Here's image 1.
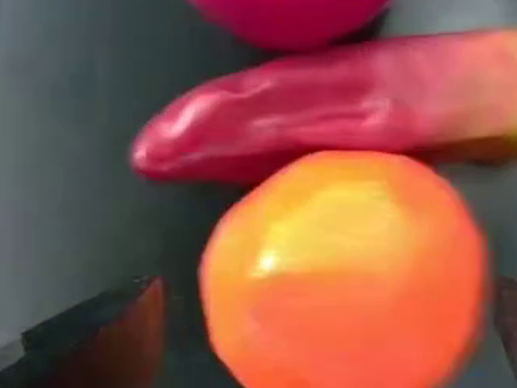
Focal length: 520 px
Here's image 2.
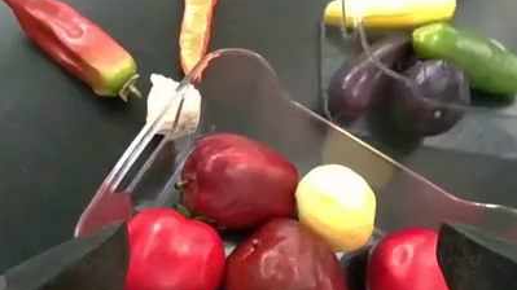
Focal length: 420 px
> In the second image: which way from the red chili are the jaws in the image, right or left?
Right
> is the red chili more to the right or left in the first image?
Right
